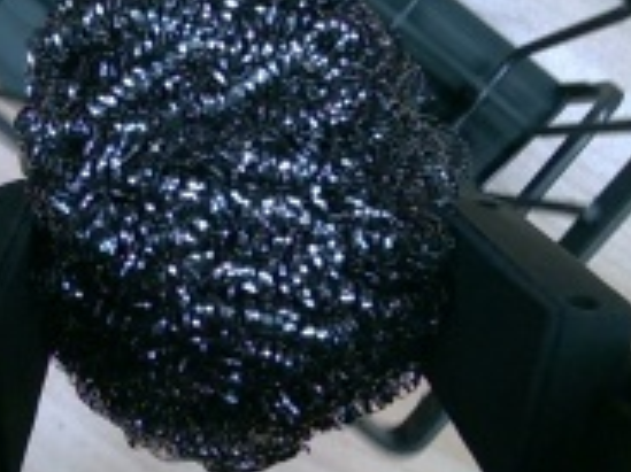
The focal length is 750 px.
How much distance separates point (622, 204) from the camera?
137mm

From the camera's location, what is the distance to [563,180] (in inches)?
9.64

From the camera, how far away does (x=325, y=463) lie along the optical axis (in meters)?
0.244

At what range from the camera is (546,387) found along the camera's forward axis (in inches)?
3.08

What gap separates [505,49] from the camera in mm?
201

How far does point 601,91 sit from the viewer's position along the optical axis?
182 millimetres

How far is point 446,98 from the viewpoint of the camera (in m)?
0.200

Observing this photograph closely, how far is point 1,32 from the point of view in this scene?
0.201 m

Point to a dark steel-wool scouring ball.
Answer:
(236, 184)
